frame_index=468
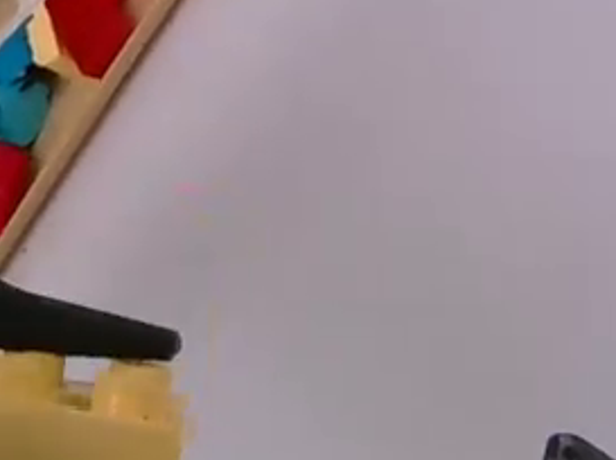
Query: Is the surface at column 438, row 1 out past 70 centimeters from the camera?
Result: no
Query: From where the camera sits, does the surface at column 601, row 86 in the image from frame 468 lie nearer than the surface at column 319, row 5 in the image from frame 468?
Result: yes
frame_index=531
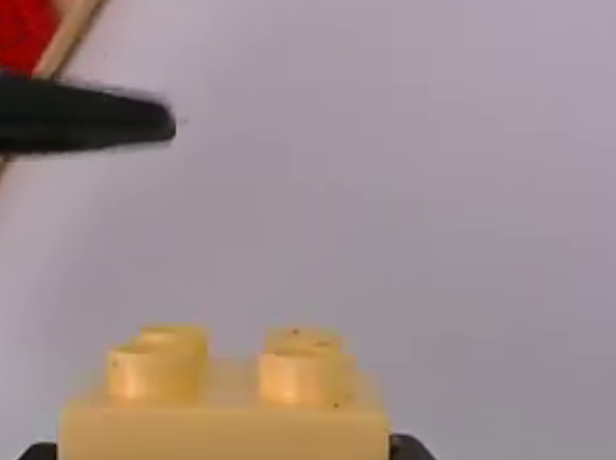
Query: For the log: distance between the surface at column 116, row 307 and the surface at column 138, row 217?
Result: approximately 4.1 centimeters
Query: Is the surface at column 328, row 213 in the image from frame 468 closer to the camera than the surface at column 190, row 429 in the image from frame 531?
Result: no
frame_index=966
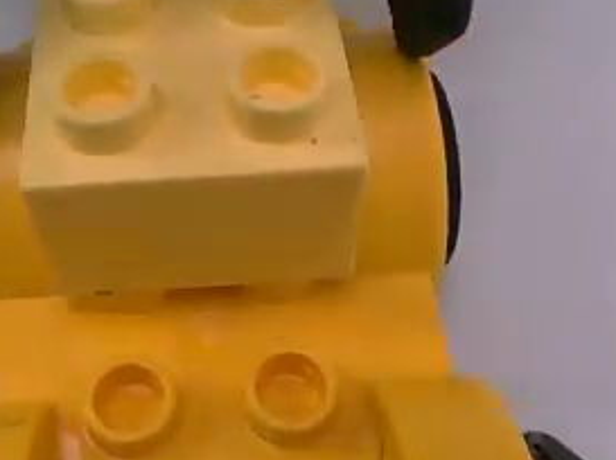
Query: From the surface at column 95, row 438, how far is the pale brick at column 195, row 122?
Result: approximately 3.3 centimeters
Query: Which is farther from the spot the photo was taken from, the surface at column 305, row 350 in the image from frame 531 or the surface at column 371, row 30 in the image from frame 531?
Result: the surface at column 371, row 30 in the image from frame 531
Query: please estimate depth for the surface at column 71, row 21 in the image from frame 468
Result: approximately 47.7 centimeters
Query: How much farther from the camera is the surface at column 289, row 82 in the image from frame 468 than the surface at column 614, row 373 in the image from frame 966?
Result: 28.0 centimeters
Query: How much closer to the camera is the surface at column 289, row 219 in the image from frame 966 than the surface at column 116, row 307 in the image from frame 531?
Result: 30.2 centimeters
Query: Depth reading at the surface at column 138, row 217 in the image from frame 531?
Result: approximately 39.5 centimeters
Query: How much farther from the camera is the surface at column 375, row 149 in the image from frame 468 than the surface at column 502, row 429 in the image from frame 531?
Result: 8.1 centimeters
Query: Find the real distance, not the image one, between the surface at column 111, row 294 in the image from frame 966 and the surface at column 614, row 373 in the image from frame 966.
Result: approximately 6.5 centimeters
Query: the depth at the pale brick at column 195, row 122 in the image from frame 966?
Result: approximately 8.5 centimeters
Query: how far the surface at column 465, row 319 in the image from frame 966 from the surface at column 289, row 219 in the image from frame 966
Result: approximately 4.3 centimeters
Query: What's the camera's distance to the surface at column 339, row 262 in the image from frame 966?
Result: approximately 9.4 centimeters
